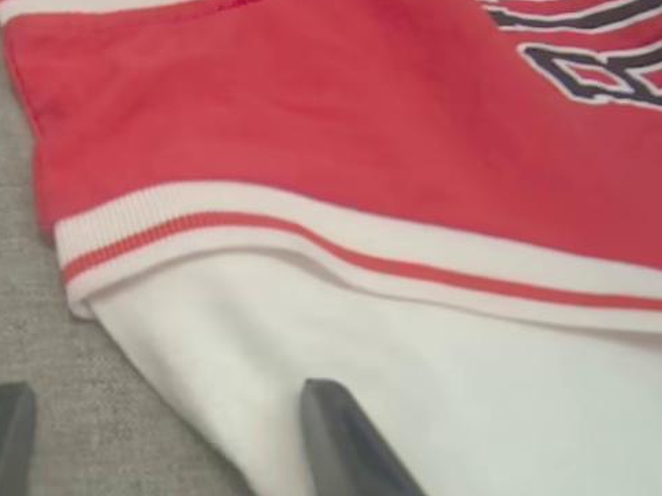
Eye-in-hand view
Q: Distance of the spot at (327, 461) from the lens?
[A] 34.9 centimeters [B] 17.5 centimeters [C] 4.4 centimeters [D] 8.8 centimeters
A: [D] 8.8 centimeters
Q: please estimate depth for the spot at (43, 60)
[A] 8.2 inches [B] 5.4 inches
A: [B] 5.4 inches
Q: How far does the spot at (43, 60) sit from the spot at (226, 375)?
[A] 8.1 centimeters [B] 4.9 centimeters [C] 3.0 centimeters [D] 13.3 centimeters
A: [A] 8.1 centimeters
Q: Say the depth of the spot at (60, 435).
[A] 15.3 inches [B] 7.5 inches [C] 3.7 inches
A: [C] 3.7 inches
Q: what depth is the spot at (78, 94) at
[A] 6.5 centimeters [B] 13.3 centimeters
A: [B] 13.3 centimeters
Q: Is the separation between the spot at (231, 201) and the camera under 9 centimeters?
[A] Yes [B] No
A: [B] No
